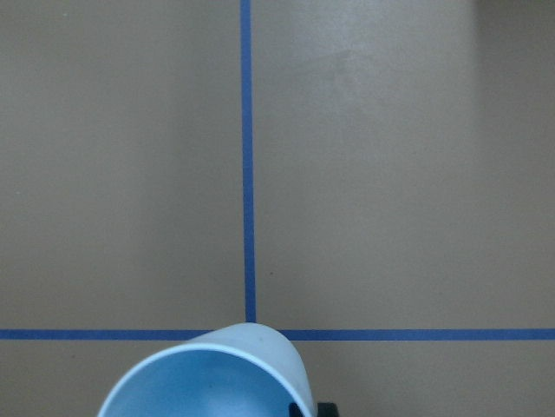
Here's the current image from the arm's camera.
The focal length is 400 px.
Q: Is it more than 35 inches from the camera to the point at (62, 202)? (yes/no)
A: No.
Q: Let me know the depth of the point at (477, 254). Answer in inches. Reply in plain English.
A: The z-distance from the camera to the point at (477, 254) is 14.3 inches.
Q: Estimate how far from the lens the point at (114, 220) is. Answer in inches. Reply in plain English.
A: In camera coordinates, the point at (114, 220) has a depth of 15.4 inches.
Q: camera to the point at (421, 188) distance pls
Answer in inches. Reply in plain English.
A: The point at (421, 188) appears at a camera distance of 14.5 inches.
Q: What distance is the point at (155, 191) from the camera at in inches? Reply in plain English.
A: The camera sees the point at (155, 191) at a depth of 15.3 inches.
